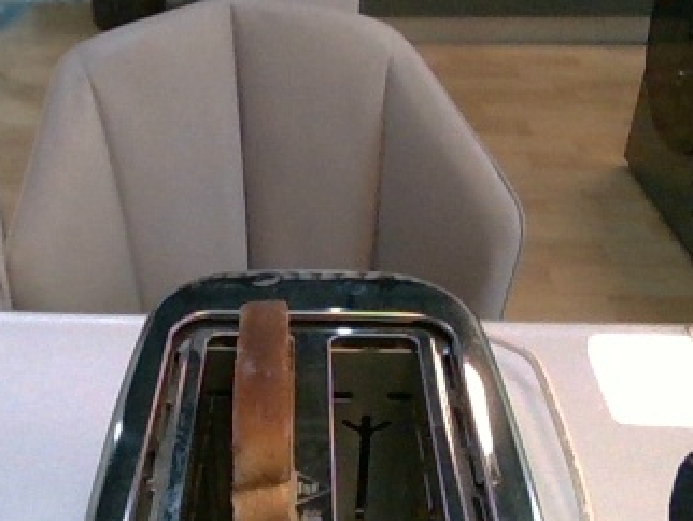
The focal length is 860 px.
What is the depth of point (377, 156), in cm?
88.7
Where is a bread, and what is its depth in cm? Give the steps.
Pixel: (263, 367)
Edge pixels: (232, 462), (292, 463)
Size in pixels = √((292 - 232)² + (463 - 462)²) = 60 px
Actual size ≈ 1.9 cm
Distance from the camera = focal length × actual size / size in pixels = 860 × 1.9 / 60 = 27.2 cm
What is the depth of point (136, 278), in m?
0.876
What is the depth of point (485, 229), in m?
0.842
